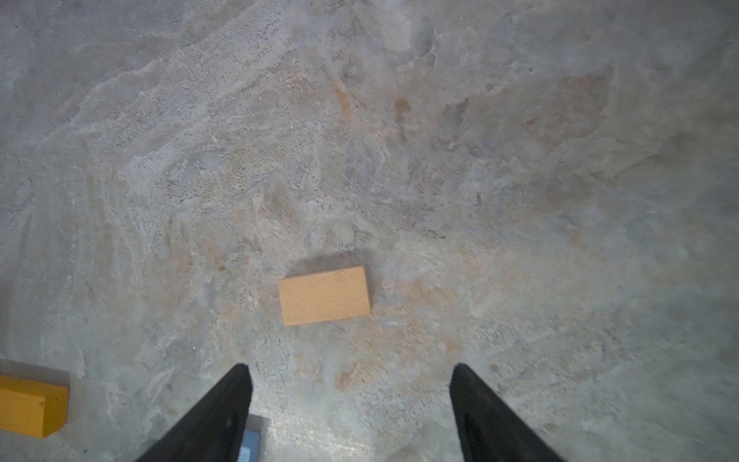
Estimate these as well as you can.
hand lined up w/ the pale wooden block at <329, 295> to within 0.05 m? Yes or no? Yes.
how far away is the pale wooden block at <329, 295> from the camera in this shot
Measure in metres. Tell me briefly. 0.170 m or so.
